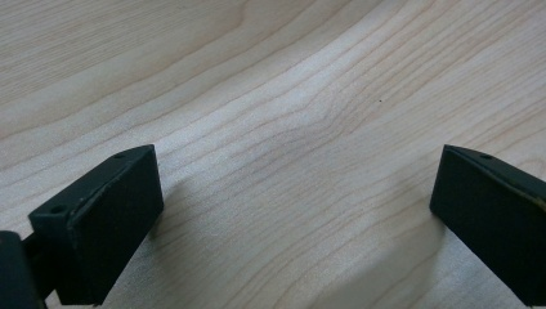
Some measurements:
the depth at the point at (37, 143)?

Roughly 136 mm

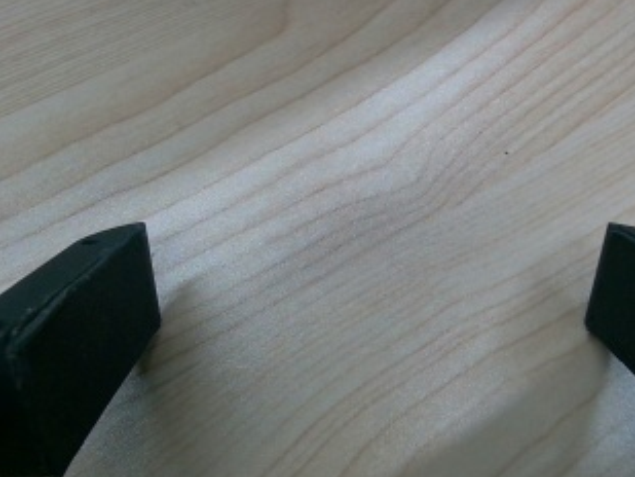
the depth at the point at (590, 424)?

Roughly 110 mm

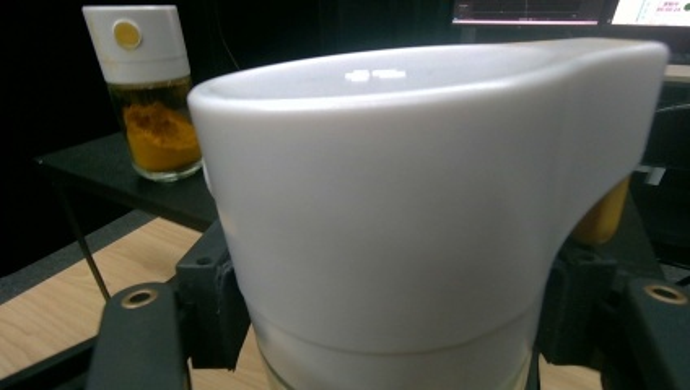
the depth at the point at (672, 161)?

Roughly 886 mm

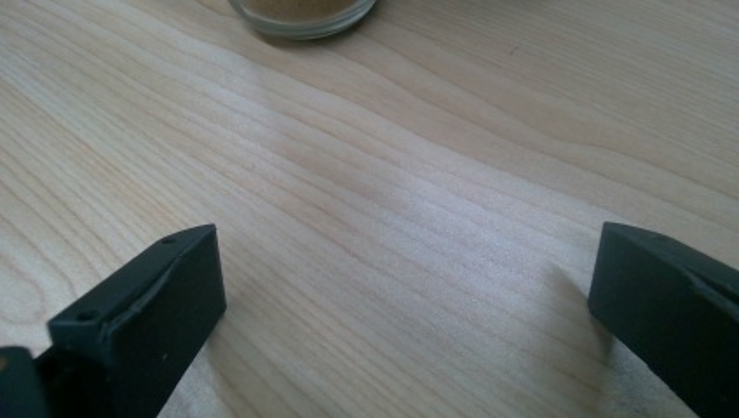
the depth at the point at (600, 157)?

Roughly 155 mm

